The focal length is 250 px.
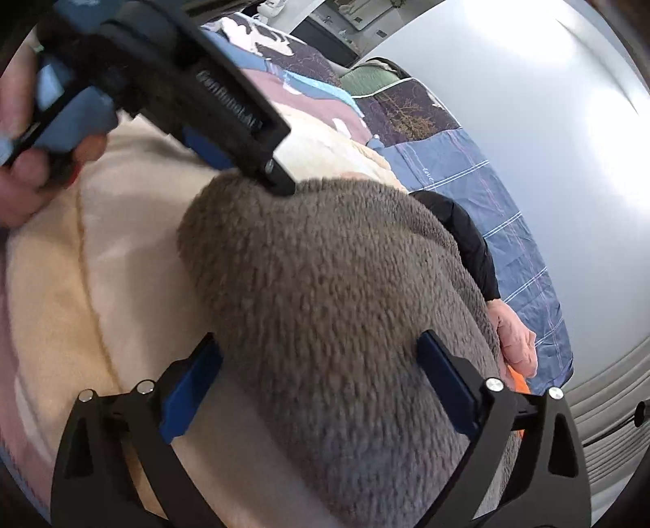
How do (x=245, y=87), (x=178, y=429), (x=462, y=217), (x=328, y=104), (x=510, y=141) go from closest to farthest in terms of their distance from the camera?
1. (x=178, y=429)
2. (x=245, y=87)
3. (x=462, y=217)
4. (x=328, y=104)
5. (x=510, y=141)

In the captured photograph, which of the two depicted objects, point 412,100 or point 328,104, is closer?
point 328,104

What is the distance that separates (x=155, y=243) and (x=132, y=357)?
0.240 ft

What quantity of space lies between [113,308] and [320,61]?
3.224 ft

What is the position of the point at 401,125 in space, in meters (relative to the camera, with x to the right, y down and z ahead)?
(0.419, -0.713, 1.124)

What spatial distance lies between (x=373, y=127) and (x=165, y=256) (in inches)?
49.04

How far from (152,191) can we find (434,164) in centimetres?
118.3

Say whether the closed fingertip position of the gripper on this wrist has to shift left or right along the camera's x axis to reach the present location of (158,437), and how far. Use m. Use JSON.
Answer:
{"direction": "left", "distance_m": 0.045}

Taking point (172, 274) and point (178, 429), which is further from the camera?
point (172, 274)

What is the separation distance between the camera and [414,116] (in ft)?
3.670

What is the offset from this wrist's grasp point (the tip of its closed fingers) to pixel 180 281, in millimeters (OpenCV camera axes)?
(-87, -25, 8)

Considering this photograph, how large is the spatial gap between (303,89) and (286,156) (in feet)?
1.535

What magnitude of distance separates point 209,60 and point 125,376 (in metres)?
0.152

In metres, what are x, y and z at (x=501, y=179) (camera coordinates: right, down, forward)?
(0.959, -0.439, 1.032)

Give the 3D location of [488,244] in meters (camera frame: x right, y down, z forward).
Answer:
(0.773, -0.081, 0.975)

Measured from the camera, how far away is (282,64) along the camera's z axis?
0.554 metres

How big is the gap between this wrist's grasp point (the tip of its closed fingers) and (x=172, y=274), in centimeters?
9.7

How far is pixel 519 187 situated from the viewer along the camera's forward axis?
0.977 meters

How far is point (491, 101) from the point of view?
964mm

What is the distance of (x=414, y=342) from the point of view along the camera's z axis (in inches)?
4.34

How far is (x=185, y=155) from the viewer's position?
18.3 centimetres

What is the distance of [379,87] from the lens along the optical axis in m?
1.184

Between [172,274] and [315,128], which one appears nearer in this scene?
[172,274]

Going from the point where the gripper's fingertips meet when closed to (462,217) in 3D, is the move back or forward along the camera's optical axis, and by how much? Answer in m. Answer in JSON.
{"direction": "forward", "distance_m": 0.269}

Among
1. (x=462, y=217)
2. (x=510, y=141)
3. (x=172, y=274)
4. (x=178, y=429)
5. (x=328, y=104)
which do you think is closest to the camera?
(x=178, y=429)

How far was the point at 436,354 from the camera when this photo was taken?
0.305 ft

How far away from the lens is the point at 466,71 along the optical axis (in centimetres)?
99.8
